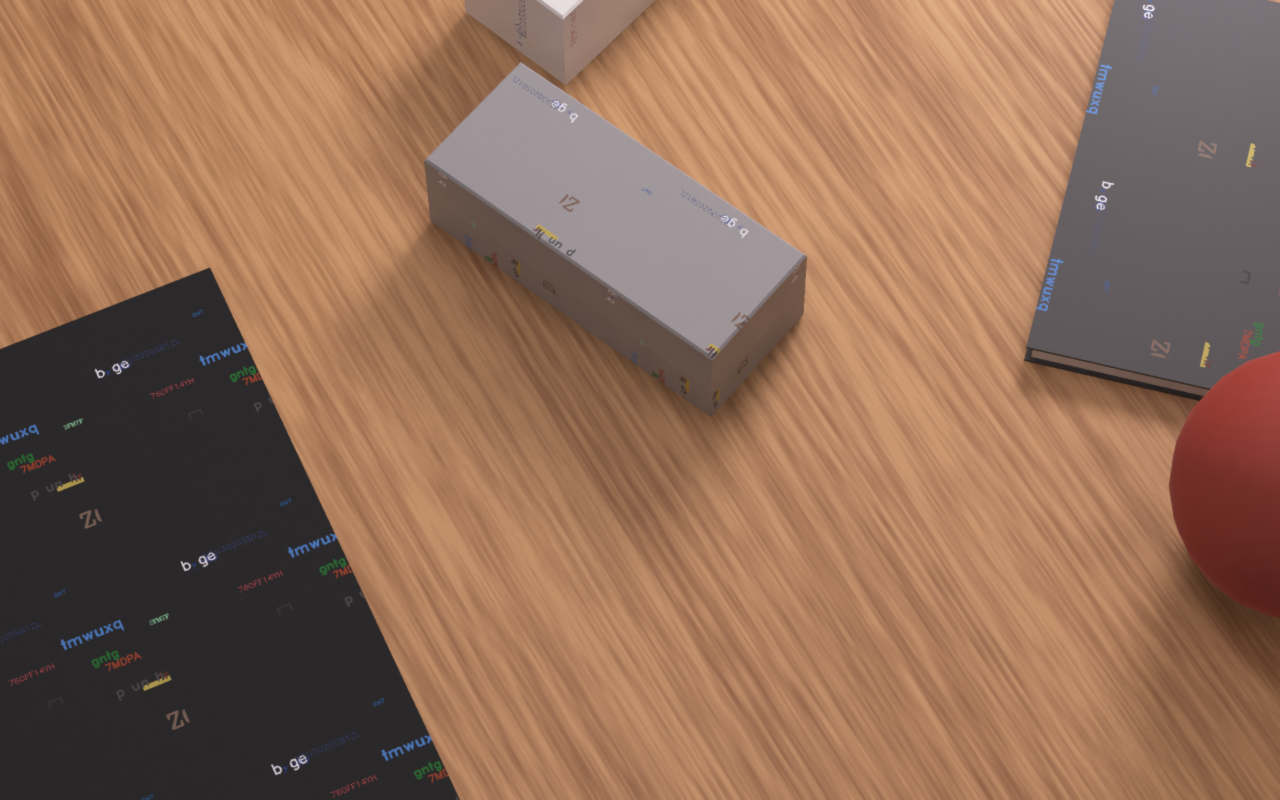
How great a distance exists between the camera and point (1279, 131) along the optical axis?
1.229 meters

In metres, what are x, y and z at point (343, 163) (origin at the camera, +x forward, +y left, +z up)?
(1.237, 0.096, 0.077)

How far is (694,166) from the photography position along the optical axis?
123.6 cm

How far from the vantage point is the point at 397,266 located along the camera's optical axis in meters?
1.218

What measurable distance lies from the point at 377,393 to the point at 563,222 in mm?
80

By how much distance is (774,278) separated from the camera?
117.2 cm

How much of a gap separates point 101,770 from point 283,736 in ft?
0.175

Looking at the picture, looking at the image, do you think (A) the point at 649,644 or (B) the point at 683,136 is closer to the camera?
(A) the point at 649,644

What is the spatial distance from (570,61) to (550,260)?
0.287 feet

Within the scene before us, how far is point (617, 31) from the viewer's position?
125.7 centimetres

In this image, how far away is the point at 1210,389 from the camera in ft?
3.738

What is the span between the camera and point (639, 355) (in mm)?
1193

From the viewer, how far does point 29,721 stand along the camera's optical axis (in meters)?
1.113

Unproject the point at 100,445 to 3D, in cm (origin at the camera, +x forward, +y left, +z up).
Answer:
(115.7, 16.3, -1.4)

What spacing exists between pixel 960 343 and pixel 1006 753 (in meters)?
0.140

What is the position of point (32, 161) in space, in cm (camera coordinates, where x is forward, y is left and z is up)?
(123.9, 19.7, 7.7)

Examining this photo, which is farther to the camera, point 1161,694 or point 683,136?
point 683,136

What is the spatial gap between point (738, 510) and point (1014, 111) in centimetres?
17.2

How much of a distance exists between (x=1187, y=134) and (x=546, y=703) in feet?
0.926

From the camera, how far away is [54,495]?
3.768 ft
